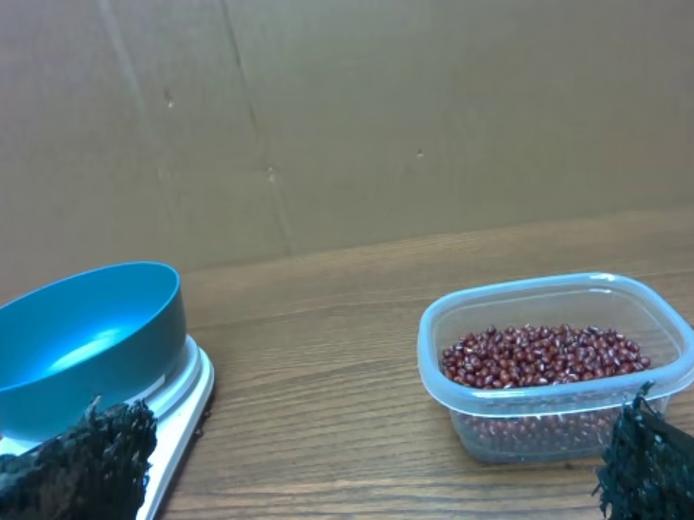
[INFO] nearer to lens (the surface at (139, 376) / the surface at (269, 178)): the surface at (139, 376)
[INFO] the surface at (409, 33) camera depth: 517 mm
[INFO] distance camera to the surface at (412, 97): 548 mm
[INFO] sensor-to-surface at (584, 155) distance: 557 mm
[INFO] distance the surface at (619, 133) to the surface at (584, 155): 46 mm
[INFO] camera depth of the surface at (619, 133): 541 mm
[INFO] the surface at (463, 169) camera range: 580 mm
